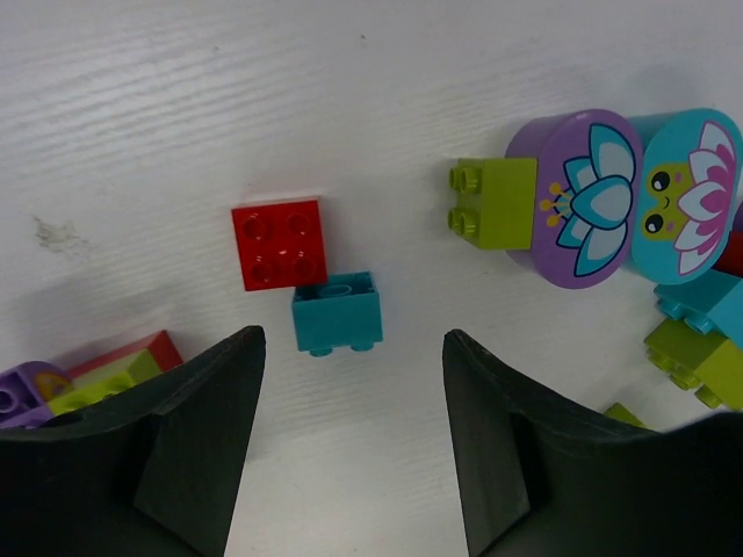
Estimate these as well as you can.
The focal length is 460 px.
**Question:** If this shot were displayed unmirrored, unlike a selfie preview, is the lime green brick at (491, 215) on the left or right of the red lego at (280, 234)?
**Answer:** right

**Question:** If the arm must stay on the far side of the lime green brick at (491, 215) from the red lego at (280, 234), which side of the lime green brick at (491, 215) should it be on, right or left?
**Answer:** right

